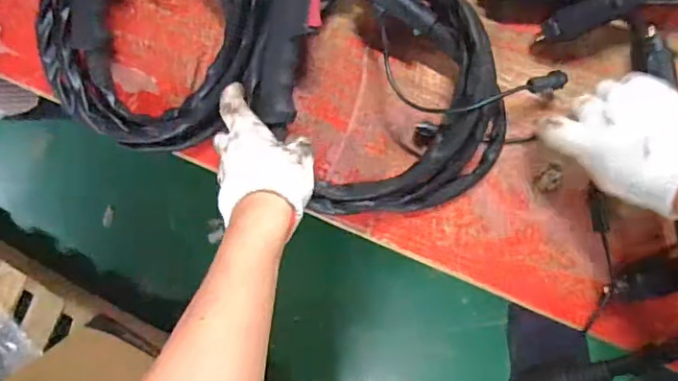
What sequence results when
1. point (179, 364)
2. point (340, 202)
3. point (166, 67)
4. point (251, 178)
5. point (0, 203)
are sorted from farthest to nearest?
point (0, 203)
point (166, 67)
point (340, 202)
point (251, 178)
point (179, 364)

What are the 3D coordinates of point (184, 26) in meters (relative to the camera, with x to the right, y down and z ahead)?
(-0.167, -0.183, 0.611)

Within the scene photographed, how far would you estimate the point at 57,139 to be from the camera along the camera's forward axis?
1586mm

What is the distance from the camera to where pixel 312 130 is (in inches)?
23.39

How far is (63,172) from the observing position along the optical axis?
160.0cm

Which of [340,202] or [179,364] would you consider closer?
[179,364]

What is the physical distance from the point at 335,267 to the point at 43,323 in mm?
765

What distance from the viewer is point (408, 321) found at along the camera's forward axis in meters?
1.371

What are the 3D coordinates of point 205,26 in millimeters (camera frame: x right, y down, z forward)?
(-143, -182, 606)

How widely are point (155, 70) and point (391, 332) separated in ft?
3.194

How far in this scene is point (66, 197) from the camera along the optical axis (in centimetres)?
160.2

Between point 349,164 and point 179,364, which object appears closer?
point 179,364

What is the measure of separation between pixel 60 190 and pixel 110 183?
0.454 feet

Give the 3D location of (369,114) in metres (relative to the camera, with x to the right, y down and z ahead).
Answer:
(0.034, -0.082, 0.577)

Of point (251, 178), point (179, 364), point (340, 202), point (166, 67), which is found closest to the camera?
point (179, 364)

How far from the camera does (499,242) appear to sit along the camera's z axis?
566mm

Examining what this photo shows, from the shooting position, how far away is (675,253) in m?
0.493

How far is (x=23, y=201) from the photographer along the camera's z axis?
1.602 metres

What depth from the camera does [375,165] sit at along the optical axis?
1.918 ft

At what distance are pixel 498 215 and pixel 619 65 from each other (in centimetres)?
19.6

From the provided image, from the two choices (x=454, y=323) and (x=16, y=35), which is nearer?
(x=16, y=35)

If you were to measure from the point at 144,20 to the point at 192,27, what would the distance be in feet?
0.189

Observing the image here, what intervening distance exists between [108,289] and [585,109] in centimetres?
139.2
